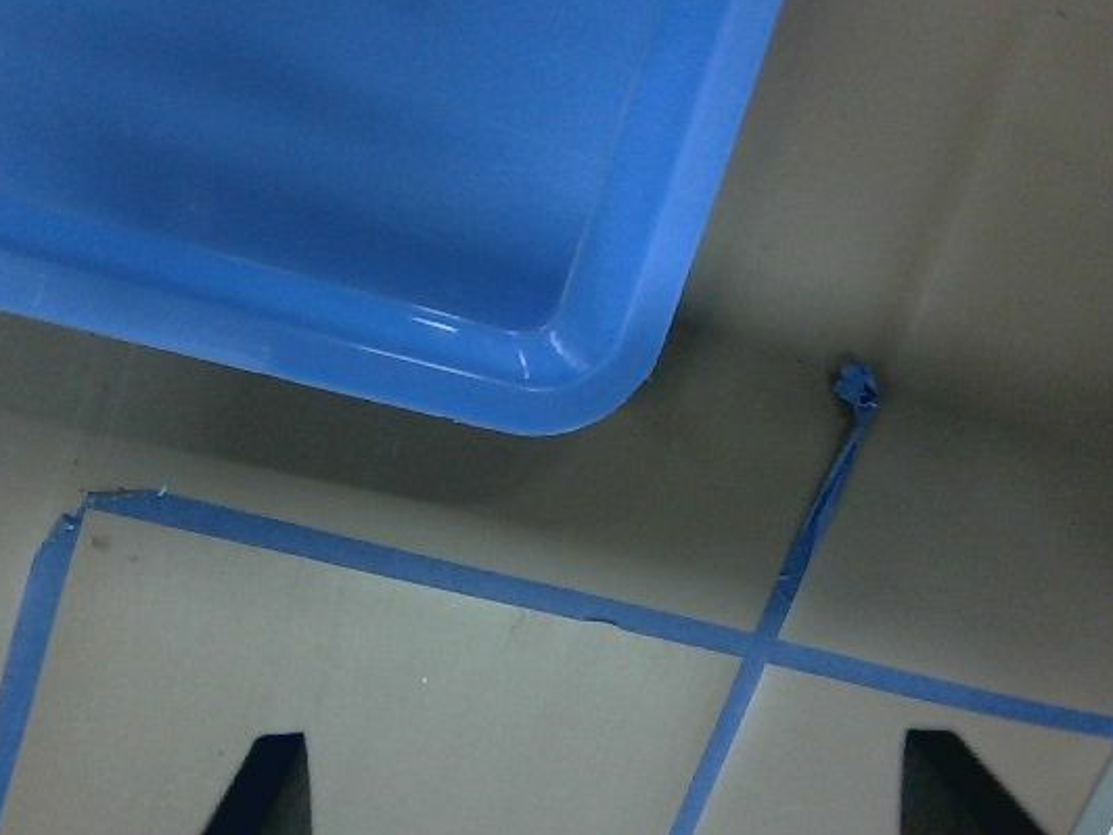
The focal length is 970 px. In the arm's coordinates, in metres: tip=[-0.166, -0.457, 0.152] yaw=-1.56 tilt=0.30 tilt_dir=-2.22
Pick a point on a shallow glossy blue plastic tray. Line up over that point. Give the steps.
Shallow glossy blue plastic tray: pixel (293, 134)
Going straight down, the gripper lands at: (457, 443)
Offset right in the image ≈ -0.043 m
Offset up in the image ≈ 0.095 m
Image right, in the arm's axes = (cos(yaw), sin(yaw)) = (cos(-1.56), sin(-1.56)) = (0.011, -1.000)
Image up, in the arm's axes = (-sin(yaw), cos(yaw)) = (1.000, 0.011)
Move = offset right * image right + offset up * image up = -0.043 * (0.011, -1.000) + 0.095 * (1.000, 0.011) = (0.095, 0.044) m
Target = tip + move = (-0.166, -0.457) + (0.095, 0.044) = (-0.071, -0.413) m
Length of the move = sqrt(0.095^2 + 0.044^2) = 0.105 m
Lined up to begin with (within 0.02 m)? 0.105 >= 0.02, so no
